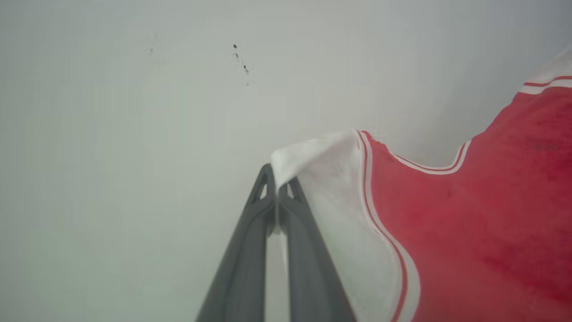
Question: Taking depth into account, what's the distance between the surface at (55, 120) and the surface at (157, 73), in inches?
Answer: about 5.2 in

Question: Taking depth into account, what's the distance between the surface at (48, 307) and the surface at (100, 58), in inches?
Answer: about 14.0 in

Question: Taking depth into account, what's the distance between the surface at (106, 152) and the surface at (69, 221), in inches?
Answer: about 4.1 in

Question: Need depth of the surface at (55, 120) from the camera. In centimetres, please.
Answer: about 24.8 cm

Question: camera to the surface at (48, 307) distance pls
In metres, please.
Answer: about 0.281 m

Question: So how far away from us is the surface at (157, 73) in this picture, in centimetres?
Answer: about 29.8 cm

